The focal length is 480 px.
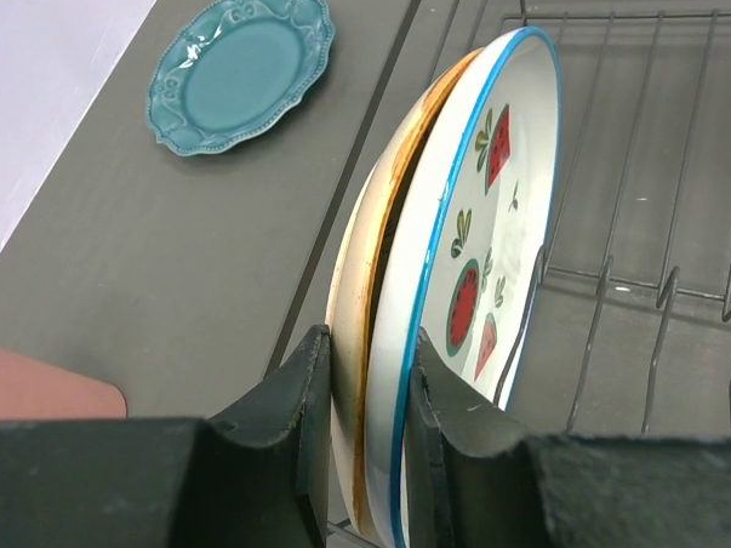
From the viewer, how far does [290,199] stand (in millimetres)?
396

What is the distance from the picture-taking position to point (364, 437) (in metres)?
0.12

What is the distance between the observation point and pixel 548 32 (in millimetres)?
367

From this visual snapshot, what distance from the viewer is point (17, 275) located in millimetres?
486

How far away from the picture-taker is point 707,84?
31.0 cm

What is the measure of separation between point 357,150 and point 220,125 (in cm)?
14.8

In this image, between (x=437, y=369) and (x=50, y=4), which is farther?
(x=50, y=4)

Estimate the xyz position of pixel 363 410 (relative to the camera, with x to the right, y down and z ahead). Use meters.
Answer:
(-0.001, 0.035, 0.121)

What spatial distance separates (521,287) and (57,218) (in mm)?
483

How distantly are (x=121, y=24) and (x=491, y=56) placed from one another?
58.5cm

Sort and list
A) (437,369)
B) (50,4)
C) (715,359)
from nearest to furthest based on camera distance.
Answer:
(437,369) < (715,359) < (50,4)

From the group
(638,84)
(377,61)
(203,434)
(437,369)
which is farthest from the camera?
(377,61)

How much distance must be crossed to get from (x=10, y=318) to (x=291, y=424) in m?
0.52

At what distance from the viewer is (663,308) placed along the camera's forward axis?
10.71 inches

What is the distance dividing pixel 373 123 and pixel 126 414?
12.19 inches

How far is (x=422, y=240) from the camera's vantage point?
113 millimetres

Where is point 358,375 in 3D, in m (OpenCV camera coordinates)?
(-0.002, 0.026, 0.121)

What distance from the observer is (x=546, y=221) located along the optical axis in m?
0.24

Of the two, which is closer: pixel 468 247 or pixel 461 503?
pixel 461 503

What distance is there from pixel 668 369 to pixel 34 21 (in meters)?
0.64

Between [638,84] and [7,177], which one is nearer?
[638,84]

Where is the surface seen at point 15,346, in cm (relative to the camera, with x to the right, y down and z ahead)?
(-33.6, 6.9, 44.8)

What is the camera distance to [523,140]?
0.689 feet
